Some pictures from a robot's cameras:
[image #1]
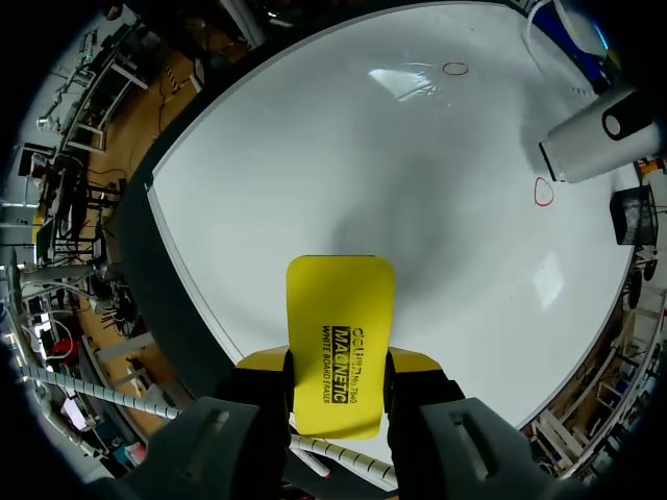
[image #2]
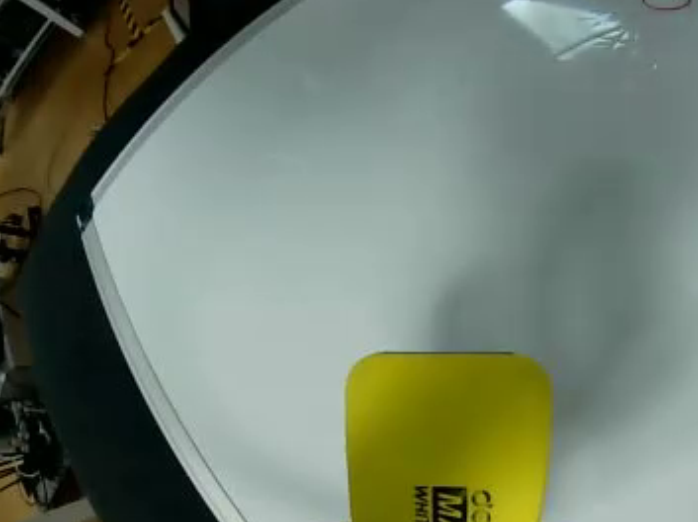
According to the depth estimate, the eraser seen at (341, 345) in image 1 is 9.1 cm from the camera.
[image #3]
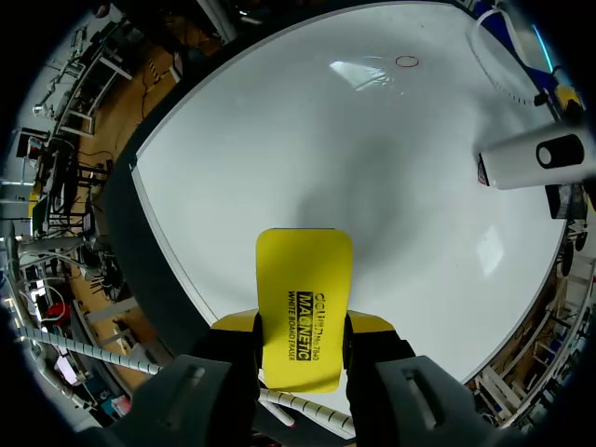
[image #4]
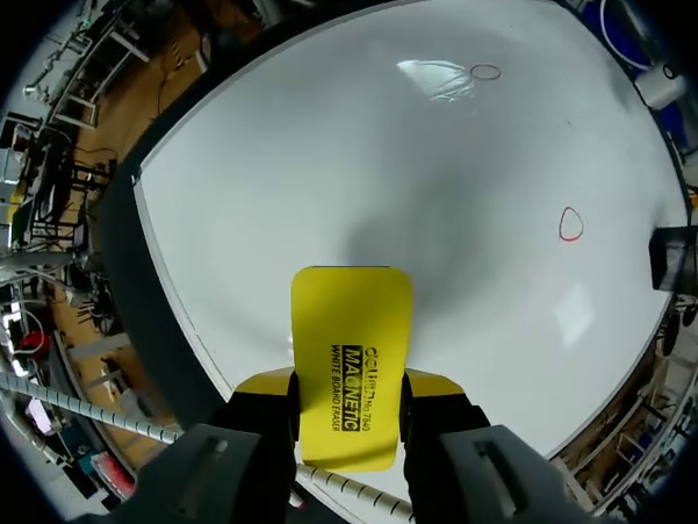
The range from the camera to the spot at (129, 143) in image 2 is 26.7 cm.
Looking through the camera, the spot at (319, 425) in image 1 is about 9.1 cm away.
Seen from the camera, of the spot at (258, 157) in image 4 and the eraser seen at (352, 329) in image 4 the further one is the spot at (258, 157) in image 4.
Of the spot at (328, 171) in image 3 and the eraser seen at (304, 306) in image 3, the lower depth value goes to the eraser seen at (304, 306) in image 3.
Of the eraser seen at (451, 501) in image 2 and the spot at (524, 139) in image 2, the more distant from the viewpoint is the spot at (524, 139) in image 2.
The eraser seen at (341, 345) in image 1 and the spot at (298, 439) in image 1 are 19.3 cm apart.
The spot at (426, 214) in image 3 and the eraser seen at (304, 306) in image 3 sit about 14.4 cm from each other.
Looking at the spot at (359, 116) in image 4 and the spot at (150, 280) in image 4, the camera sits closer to the spot at (359, 116) in image 4.
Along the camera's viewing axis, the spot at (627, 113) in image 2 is 15.7 cm out.
